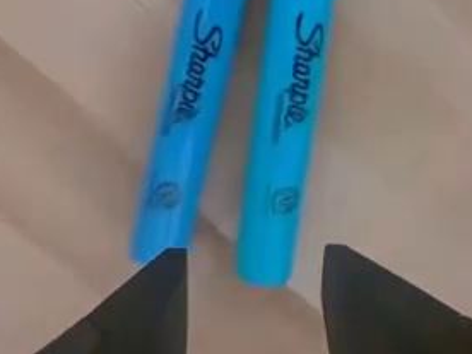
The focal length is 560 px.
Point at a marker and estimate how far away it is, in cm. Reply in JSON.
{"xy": [291, 35], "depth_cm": 14.2}
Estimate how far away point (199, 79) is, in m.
0.148
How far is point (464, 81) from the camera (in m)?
0.159
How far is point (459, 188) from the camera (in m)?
0.169
